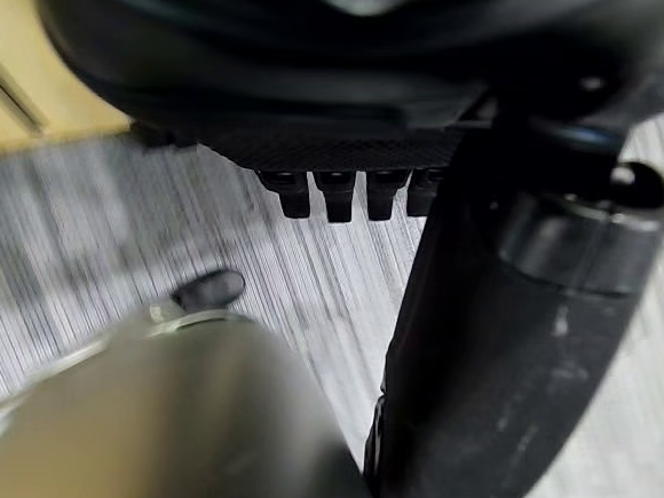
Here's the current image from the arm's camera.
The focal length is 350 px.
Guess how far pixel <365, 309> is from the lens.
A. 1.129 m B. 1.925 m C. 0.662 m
C
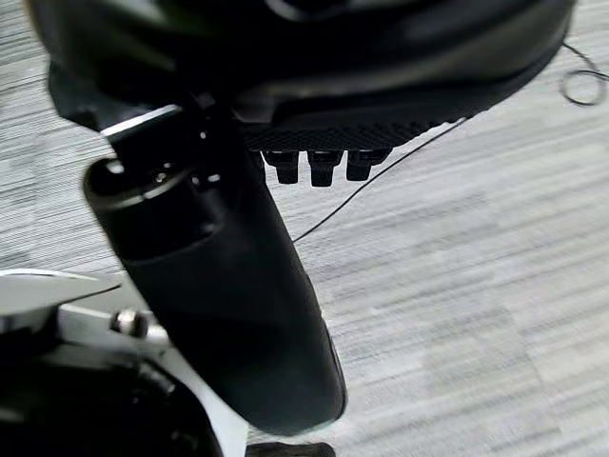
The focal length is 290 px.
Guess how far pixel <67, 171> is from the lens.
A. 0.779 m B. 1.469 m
A
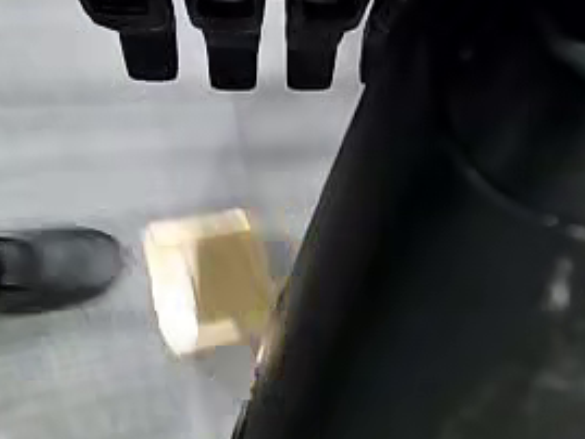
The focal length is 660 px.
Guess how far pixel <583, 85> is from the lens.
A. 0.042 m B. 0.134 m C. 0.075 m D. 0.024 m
A
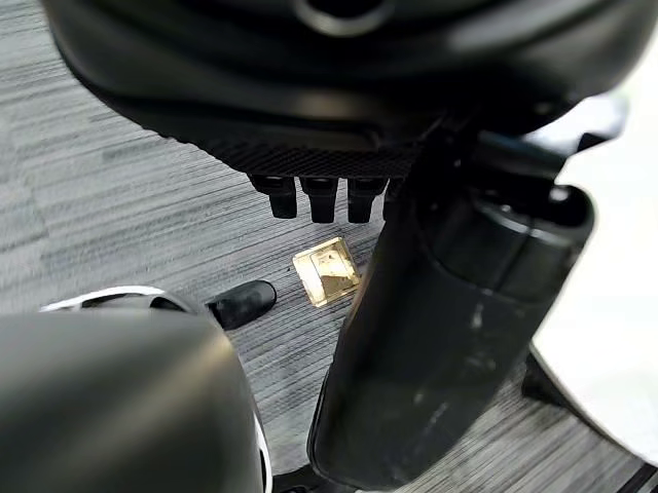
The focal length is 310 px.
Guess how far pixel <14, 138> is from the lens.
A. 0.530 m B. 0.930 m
A
